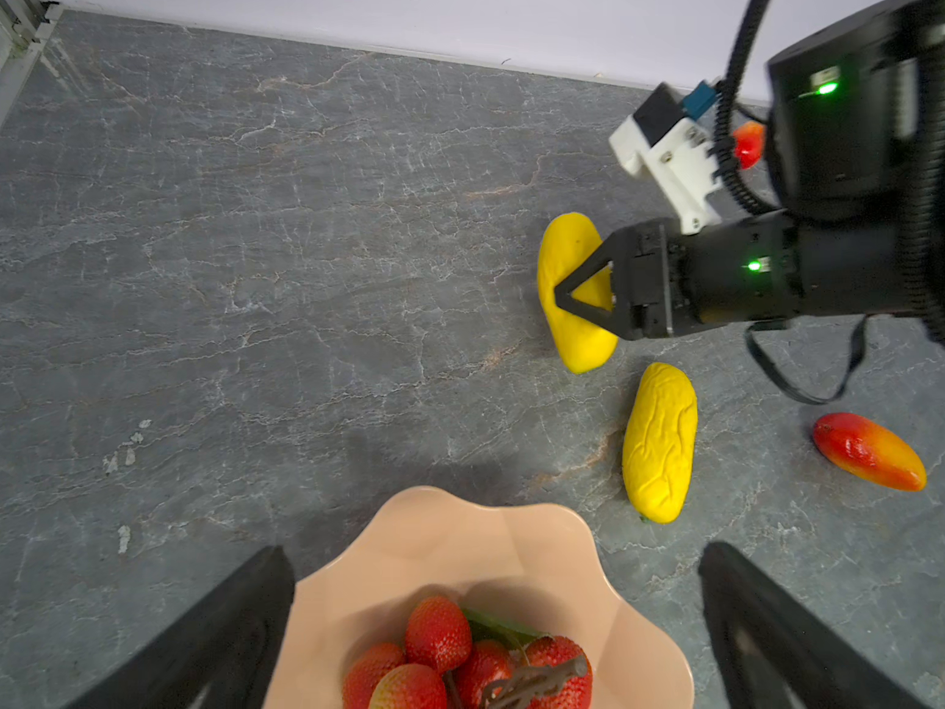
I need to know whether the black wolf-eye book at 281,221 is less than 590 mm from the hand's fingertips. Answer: I'd need a view that shows the black wolf-eye book, and this one doesn't.
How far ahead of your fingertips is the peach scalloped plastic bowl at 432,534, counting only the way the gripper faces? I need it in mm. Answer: About 113 mm
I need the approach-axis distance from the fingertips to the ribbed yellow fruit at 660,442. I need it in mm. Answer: About 179 mm
